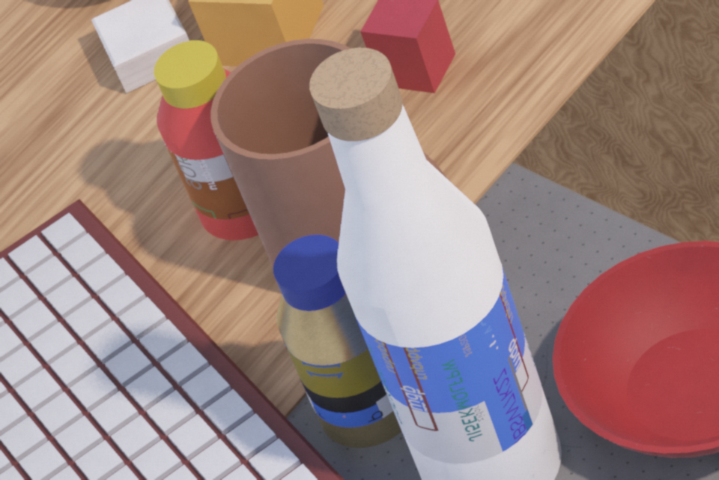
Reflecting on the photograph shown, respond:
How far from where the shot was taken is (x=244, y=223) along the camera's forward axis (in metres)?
1.17

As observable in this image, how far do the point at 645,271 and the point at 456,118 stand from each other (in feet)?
0.53

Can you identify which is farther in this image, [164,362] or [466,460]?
[164,362]

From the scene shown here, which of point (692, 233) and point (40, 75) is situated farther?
point (692, 233)

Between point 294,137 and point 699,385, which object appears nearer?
point 699,385

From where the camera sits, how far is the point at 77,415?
1.10 meters

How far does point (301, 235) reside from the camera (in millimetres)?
1097

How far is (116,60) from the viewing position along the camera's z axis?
124.8cm

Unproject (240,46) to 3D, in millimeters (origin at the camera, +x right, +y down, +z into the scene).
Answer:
(-59, -96, 1241)

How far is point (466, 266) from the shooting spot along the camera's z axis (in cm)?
93.3

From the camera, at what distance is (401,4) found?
119.6 centimetres

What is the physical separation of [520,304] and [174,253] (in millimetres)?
176

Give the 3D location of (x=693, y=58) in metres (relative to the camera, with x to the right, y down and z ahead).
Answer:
(0.228, -0.124, 1.707)

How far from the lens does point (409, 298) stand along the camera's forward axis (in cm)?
93.1

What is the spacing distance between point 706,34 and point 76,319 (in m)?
0.67

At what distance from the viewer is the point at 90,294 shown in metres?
1.16

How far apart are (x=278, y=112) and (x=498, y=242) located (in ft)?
0.38
